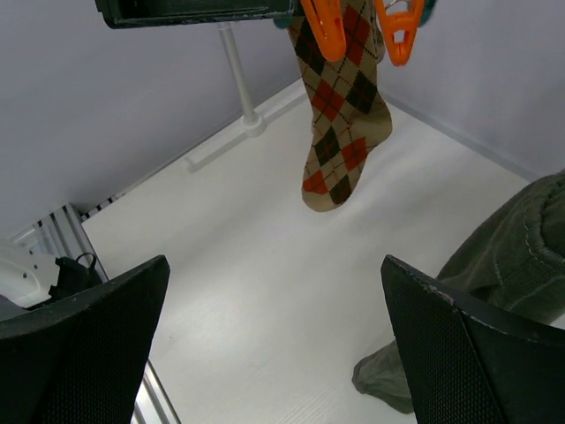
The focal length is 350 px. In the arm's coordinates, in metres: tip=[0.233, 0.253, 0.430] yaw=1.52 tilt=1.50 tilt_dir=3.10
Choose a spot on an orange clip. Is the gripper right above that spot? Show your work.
Orange clip: pixel (324, 18)
Going straight down, the gripper lands at: (322, 401)
Offset right in the image ~ 0.034 m
Offset up in the image ~ 0.149 m
Image right, in the arm's axes = (cos(yaw), sin(yaw)) = (cos(1.52), sin(1.52)) = (0.051, 0.999)
Image up, in the arm's axes = (-sin(yaw), cos(yaw)) = (-0.999, 0.051)
Move = offset right * image right + offset up * image up = 0.034 * (0.051, 0.999) + 0.149 * (-0.999, 0.051) = (-0.147, 0.042) m
Target = tip + move = (0.233, 0.253) + (-0.147, 0.042) = (0.086, 0.295) m
Distance to move = sqrt((-0.147)**2 + 0.042**2) = 0.153 m
Lined up (within 0.02 m)? 0.153 >= 0.02, so no
